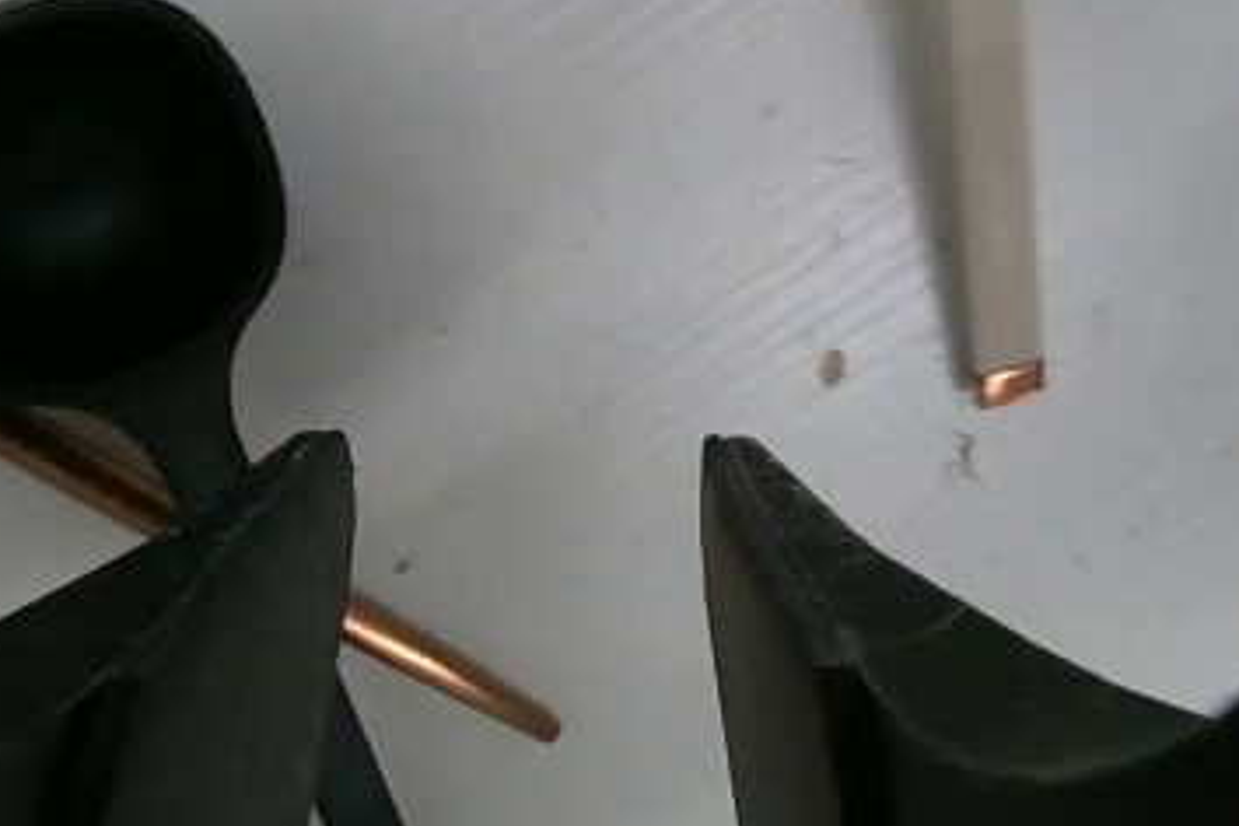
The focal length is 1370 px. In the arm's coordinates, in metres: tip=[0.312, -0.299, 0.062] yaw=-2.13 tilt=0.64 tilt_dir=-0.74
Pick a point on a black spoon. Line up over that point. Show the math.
Black spoon: pixel (68, 187)
Where the gripper would land: (483, 342)
Gap right in the picture ≈ -0.049 m
Gap up in the picture ≈ 0.028 m
Picture right, in the arm's axes = (cos(yaw), sin(yaw)) = (cos(-2.13), sin(-2.13)) = (-0.531, -0.848)
Picture up, in the arm's axes = (-sin(yaw), cos(yaw)) = (0.848, -0.531)
Move = gap right × picture right + gap up × picture up = -0.049 × (-0.531, -0.848) + 0.028 × (0.848, -0.531) = (0.050, 0.027) m
New position = tip + move = (0.312, -0.299) + (0.050, 0.027) = (0.362, -0.272) m
Distance to move = √(0.050² + 0.027²) = 0.057 m
Lined up before moving (within 0.02 m)? 0.057 ≥ 0.02, so no
